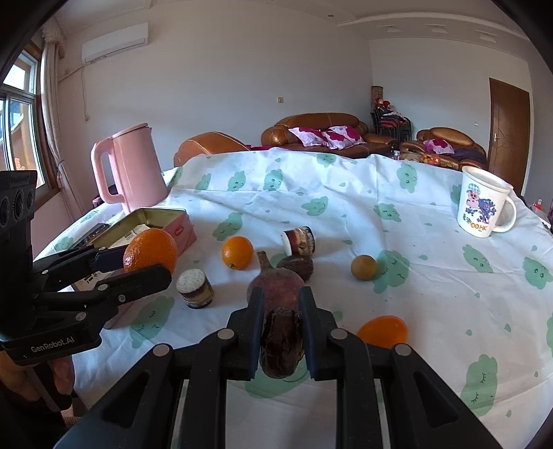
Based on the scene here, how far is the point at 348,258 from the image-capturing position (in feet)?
0.775

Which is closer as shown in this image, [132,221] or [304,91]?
[132,221]

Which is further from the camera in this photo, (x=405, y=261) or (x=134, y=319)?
(x=405, y=261)

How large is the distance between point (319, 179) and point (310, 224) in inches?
6.06

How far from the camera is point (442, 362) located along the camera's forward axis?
0.104 m

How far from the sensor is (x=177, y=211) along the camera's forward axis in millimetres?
301

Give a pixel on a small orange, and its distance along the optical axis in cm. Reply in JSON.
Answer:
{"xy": [237, 252], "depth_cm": 23.0}

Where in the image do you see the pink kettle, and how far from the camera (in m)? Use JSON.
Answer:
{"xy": [131, 166], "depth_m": 0.417}

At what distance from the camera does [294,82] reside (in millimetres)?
2680

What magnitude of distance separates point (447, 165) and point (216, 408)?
250.9 cm

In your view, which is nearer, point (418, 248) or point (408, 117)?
point (418, 248)

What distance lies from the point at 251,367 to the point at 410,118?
467.5 cm

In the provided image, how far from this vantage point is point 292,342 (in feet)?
0.302

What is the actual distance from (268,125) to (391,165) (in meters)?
2.699

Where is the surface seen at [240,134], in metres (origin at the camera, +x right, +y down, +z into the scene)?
(-0.464, -1.180, 2.581)

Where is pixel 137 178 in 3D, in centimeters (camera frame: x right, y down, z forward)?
(-34.1, -12.0, 43.7)

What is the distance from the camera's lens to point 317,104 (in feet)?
9.959

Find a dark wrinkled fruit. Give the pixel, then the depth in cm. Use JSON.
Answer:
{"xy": [281, 346], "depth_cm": 8.9}

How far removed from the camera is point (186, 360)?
62 millimetres

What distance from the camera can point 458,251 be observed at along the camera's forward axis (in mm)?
213
